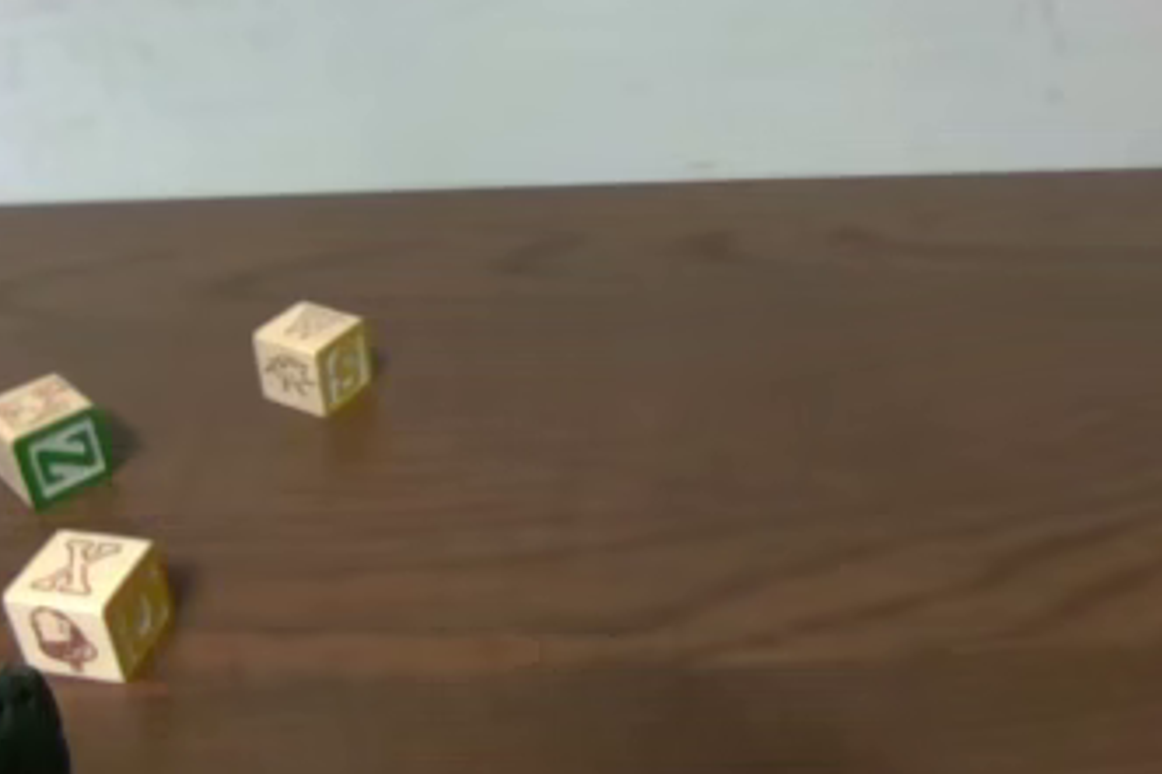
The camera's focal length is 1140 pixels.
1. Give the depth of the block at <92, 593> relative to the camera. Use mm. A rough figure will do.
Measured from the camera, the block at <92, 593> is 307 mm away.
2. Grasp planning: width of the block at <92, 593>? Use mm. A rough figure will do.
A grasp on the block at <92, 593> requires a jaw opening of about 44 mm.
